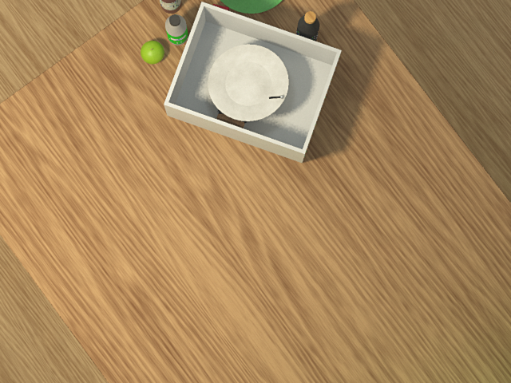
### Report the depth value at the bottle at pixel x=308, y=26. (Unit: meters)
3.72 meters

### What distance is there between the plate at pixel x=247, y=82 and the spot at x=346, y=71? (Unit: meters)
0.30 meters

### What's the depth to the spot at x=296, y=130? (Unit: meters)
3.86 meters

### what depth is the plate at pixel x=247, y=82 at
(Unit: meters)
3.78 meters

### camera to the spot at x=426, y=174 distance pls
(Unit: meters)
3.86 meters

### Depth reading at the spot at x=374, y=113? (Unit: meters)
3.87 meters

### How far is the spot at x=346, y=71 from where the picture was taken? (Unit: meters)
3.89 meters

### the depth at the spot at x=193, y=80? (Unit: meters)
3.88 meters

